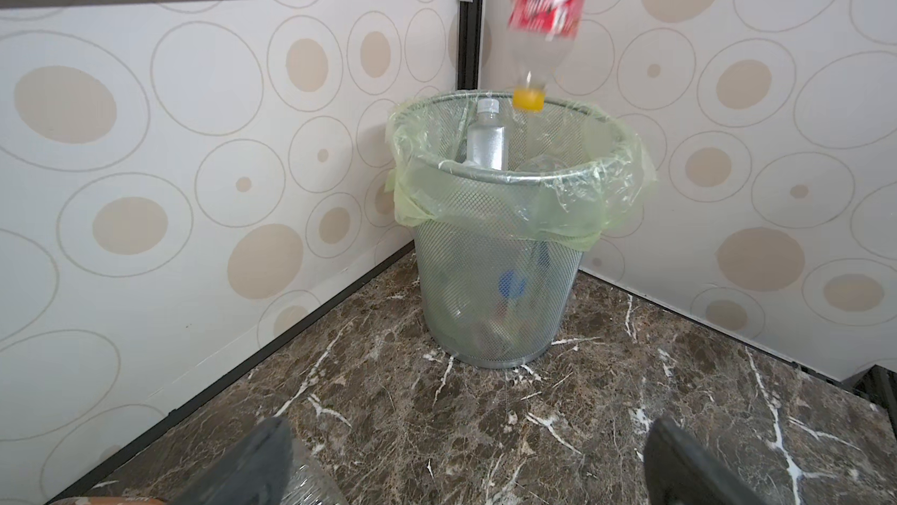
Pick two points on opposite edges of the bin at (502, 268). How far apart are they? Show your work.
True size ≈ 23.2 cm
Edges: (414, 235), (628, 217)
Size in the image = sqrt((628 - 414)^2 + (235 - 217)^2) = 215 px
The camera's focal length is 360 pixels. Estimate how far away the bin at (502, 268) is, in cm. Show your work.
Depth = focal length * true size / size in the image = 360 * 23.2 / 215 = 38.8 cm
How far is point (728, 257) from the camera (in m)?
0.57
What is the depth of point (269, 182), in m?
0.46
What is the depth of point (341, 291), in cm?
61.7
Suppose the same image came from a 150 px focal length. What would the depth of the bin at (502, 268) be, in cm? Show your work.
Depth = focal length * true size / size in the image = 150 * 23.2 / 215 = 16.2 cm
